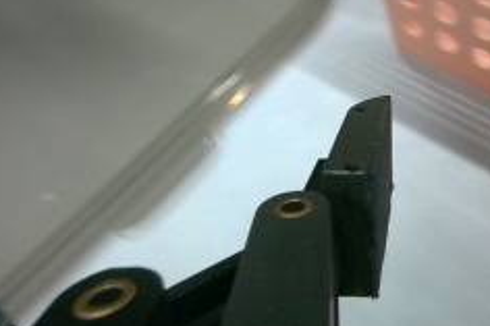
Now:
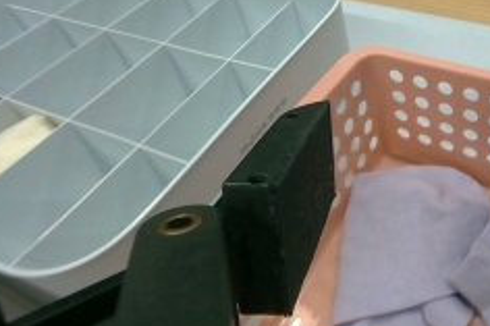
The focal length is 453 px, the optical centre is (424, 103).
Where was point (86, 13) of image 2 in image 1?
out of view
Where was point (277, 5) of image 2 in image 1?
out of view
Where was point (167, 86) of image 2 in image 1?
out of view
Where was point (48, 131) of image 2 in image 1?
out of view
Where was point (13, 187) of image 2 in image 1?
out of view
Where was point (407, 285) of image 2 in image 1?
out of view
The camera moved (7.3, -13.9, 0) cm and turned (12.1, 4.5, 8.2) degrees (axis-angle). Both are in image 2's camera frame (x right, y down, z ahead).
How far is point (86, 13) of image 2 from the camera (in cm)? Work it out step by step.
Same point in image 1: out of view, so can't triangulate
Depth ~ 38.2 cm
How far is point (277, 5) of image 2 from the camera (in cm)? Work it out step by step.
Same point in image 1: out of view, so can't triangulate
Depth ~ 35.9 cm
